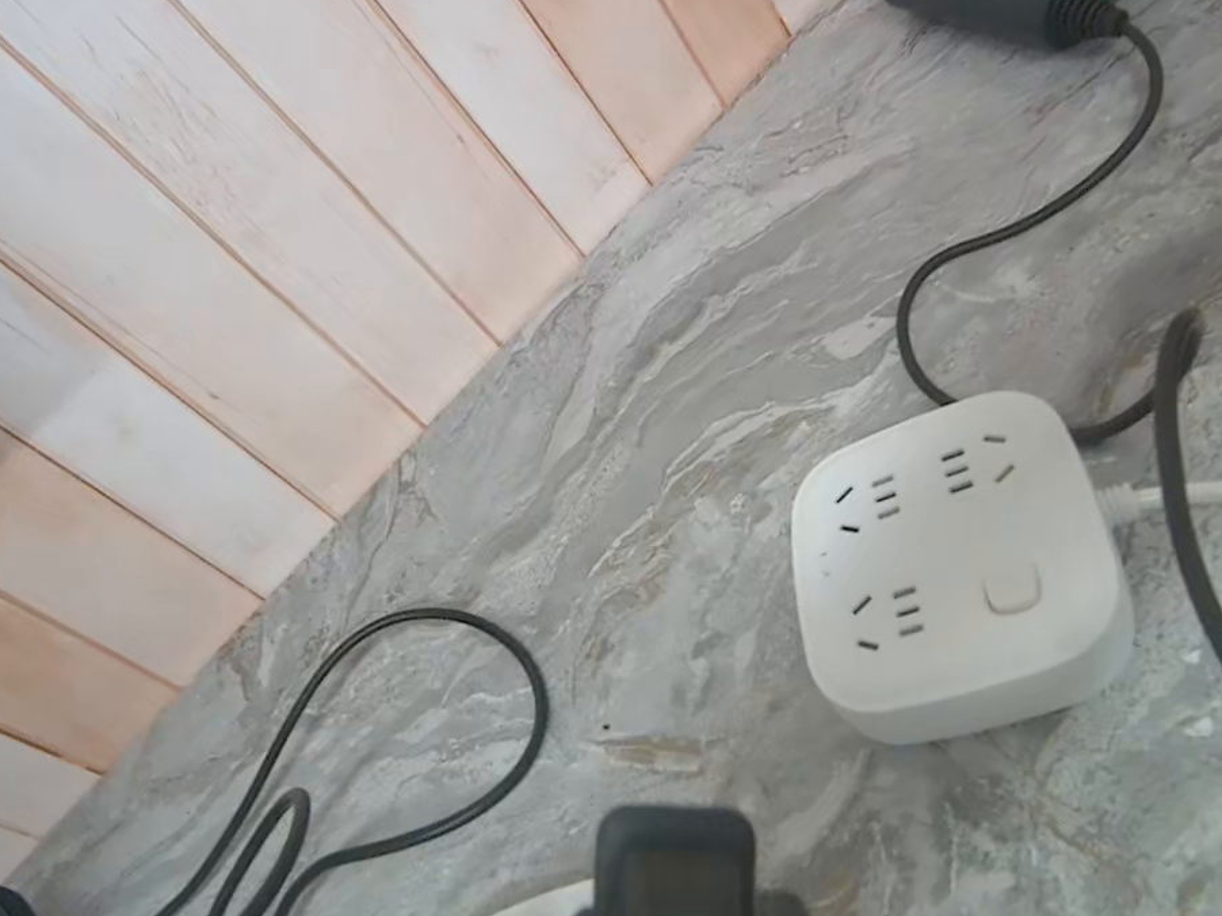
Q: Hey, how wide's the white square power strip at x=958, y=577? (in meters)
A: Approximately 0.095m.
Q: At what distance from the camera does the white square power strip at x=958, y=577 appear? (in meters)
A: Approximately 0.272m.
